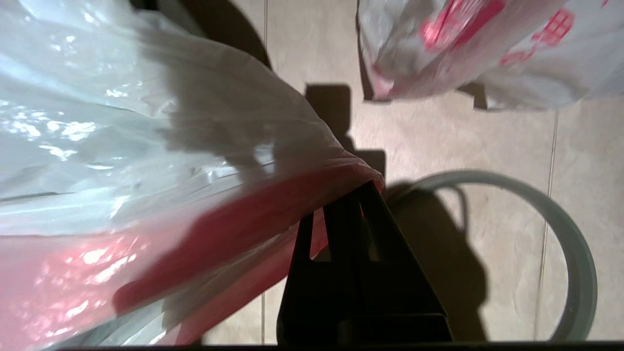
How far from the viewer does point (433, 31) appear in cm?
16.4

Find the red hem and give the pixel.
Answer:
(338,174)

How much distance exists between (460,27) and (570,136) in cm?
26.0

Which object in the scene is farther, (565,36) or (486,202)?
(486,202)

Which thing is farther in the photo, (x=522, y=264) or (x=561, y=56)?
(x=522, y=264)

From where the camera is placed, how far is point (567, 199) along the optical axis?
32.9cm

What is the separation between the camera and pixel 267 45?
0.329m

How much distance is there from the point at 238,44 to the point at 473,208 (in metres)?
0.303

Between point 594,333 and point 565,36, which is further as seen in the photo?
point 594,333

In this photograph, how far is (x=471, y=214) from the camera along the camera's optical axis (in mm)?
333

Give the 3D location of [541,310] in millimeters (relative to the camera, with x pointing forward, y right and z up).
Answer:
(338, 250, -147)

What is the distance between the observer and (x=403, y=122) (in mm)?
329

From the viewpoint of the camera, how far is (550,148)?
32.5 cm

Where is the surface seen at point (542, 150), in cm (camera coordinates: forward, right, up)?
(32.6, 24.1, 2.6)

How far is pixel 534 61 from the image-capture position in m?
0.189

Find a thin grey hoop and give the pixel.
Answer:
(560, 219)

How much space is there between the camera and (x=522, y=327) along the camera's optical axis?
34.0 cm

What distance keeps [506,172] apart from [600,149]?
99mm

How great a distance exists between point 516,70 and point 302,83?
0.194m
